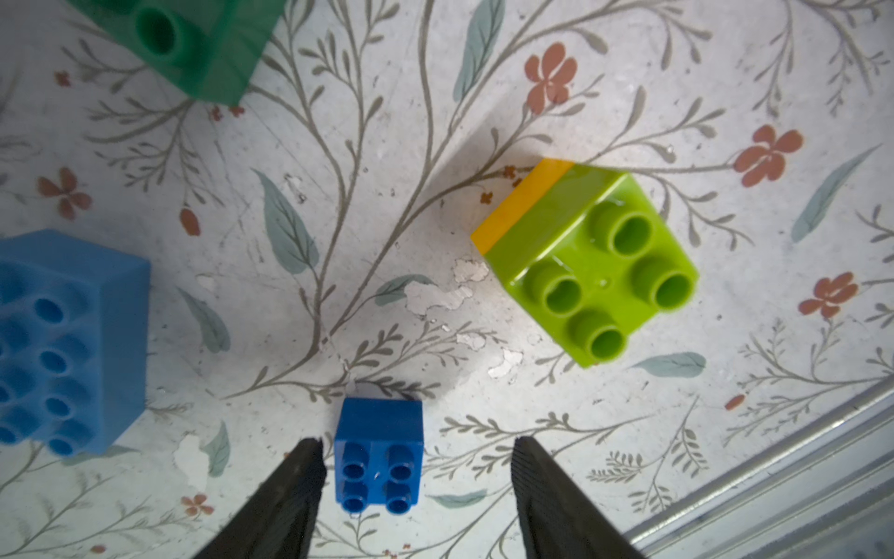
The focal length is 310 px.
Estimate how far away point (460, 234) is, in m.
0.095
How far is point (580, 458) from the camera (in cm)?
13.2
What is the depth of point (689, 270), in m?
0.063
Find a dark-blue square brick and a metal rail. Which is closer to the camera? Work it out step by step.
Dark-blue square brick: at (379, 455), depth: about 10.7 cm
Metal rail: at (775, 484), depth: about 13.9 cm
Compare the depths: 10.7 < 13.9
Answer: dark-blue square brick
